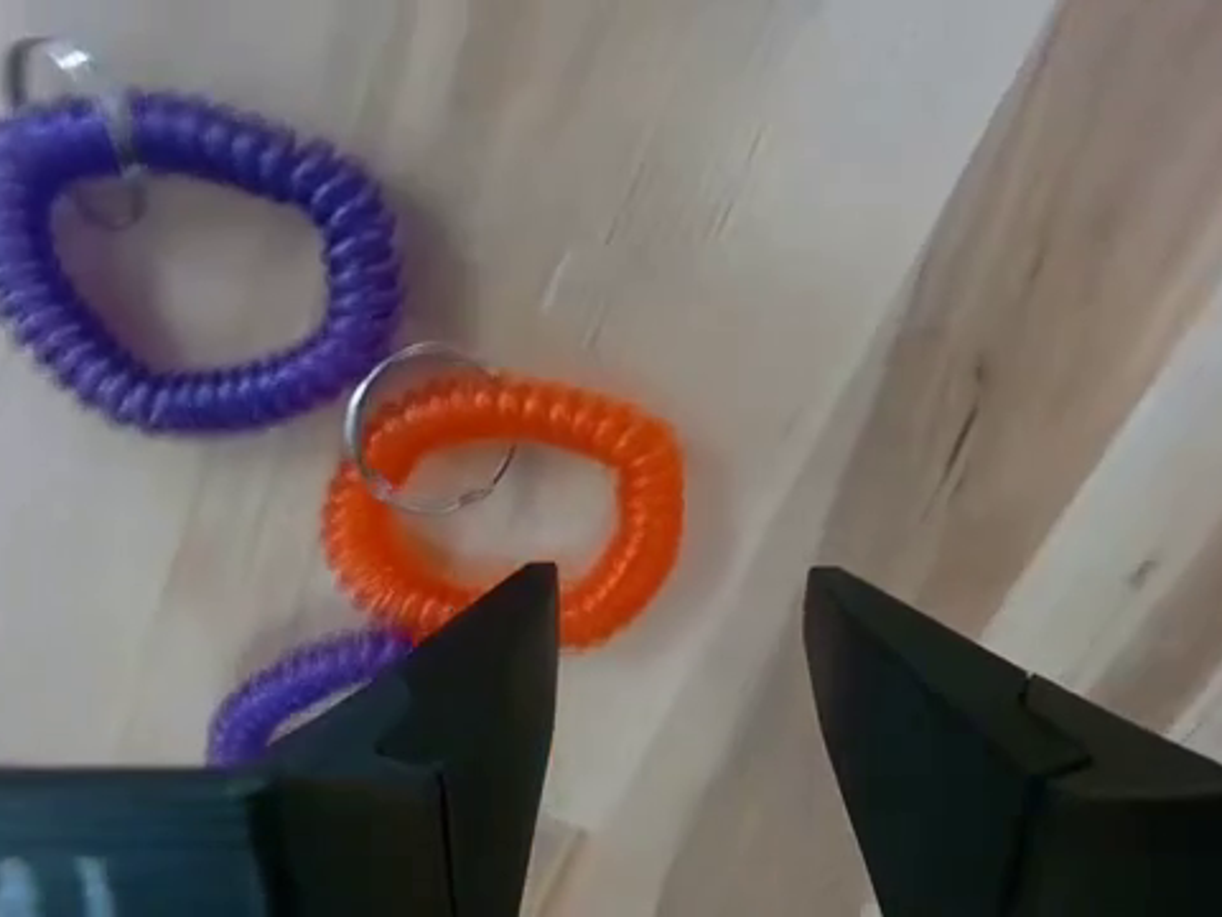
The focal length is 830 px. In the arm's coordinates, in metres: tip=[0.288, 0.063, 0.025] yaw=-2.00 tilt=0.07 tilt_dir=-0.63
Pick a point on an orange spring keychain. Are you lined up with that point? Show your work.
Orange spring keychain: pixel (510, 510)
Spot straight below the gripper: (686, 553)
Offset right in the image ≈ -0.029 m
Offset up in the image ≈ 0.005 m
Image right, in the arm's axes = (cos(yaw), sin(yaw)) = (cos(-2.00), sin(-2.00)) = (-0.416, -0.909)
Image up, in the arm's axes = (-sin(yaw), cos(yaw)) = (0.909, -0.416)
Move = offset right · image right + offset up · image up = -0.029 · (-0.416, -0.909) + 0.005 · (0.909, -0.416) = (0.017, 0.024) m
Target = tip + move = (0.288, 0.063) + (0.017, 0.024) = (0.305, 0.087) m
Length of the move = √(0.017² + 0.024²) = 0.029 m
Lined up (within 0.02 m)? 0.029 ≥ 0.02, so no
